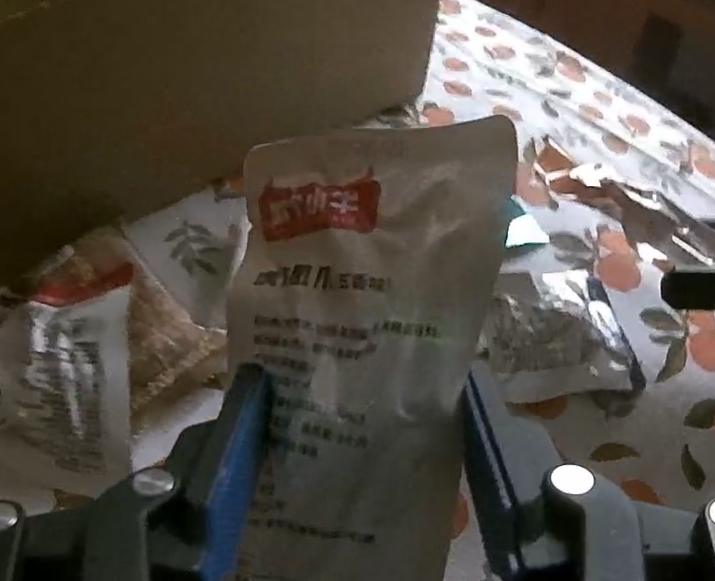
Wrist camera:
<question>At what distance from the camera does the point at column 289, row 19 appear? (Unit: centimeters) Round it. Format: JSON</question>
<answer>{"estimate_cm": 24}</answer>
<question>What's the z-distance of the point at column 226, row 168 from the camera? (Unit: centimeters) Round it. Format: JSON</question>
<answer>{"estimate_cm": 28}</answer>
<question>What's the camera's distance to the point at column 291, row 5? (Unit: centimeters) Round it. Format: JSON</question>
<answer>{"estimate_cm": 23}</answer>
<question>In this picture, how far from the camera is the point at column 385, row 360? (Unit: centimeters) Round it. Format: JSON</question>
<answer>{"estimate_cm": 11}</answer>
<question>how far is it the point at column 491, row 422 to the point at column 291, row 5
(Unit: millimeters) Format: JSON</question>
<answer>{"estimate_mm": 216}</answer>
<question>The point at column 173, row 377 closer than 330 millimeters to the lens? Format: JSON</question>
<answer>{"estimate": true}</answer>
